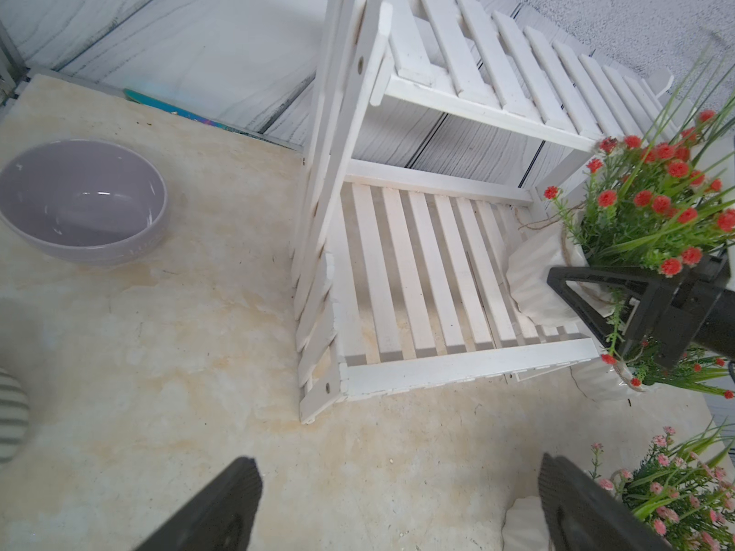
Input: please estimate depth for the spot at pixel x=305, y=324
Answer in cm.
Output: It's 30.8 cm away.
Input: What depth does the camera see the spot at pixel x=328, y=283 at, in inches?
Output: Estimated at 8.9 in.
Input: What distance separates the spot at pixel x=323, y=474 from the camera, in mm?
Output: The depth is 301 mm.
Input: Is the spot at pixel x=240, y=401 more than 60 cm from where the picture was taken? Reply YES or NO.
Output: NO.
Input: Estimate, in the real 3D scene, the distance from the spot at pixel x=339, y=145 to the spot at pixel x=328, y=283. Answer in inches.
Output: approx 3.4 in
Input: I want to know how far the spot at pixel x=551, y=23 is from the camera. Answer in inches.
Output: Roughly 14.5 in from the viewpoint.
